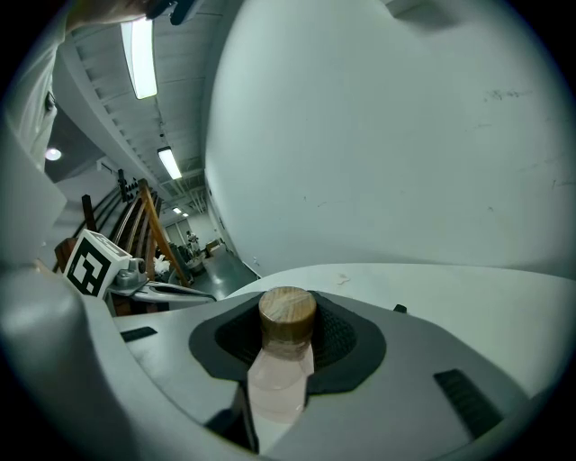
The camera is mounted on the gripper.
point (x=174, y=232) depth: 3.8 m.
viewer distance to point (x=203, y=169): 2.7 m.
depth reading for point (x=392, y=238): 0.3 m.
